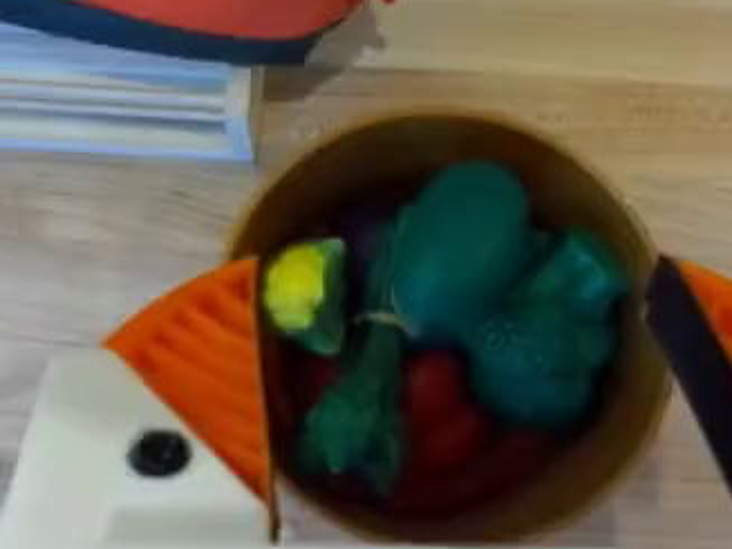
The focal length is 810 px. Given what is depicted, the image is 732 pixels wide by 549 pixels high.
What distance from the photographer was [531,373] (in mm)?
259

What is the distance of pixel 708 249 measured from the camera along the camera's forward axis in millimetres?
368

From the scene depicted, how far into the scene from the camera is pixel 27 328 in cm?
33.7

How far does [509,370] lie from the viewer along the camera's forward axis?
260 millimetres

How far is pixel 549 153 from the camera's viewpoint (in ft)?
0.887

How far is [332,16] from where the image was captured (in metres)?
0.291

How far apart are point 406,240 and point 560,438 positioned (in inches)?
3.49

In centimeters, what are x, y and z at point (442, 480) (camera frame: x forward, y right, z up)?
(28.7, 2.5, -7.1)

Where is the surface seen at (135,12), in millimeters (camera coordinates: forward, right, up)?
(284, -83, 94)

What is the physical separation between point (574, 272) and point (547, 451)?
0.218 ft

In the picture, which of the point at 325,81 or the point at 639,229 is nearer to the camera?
the point at 639,229

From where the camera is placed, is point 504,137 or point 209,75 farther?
point 209,75

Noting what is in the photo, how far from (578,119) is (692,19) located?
0.074 meters

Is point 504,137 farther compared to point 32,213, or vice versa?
point 32,213

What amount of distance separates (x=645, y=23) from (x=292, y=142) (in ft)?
0.561

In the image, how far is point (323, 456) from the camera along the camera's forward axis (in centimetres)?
24.4

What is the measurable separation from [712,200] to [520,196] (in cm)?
14.4

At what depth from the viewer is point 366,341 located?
0.861ft

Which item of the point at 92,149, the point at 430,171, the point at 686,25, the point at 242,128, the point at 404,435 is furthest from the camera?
the point at 686,25

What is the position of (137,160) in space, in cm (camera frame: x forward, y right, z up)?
(35.7, -10.3, 5.2)

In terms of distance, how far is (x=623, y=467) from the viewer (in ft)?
0.811

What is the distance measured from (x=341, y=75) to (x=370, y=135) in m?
0.113

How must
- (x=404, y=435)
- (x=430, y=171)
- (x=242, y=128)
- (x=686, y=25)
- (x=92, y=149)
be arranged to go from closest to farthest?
1. (x=404, y=435)
2. (x=430, y=171)
3. (x=242, y=128)
4. (x=92, y=149)
5. (x=686, y=25)
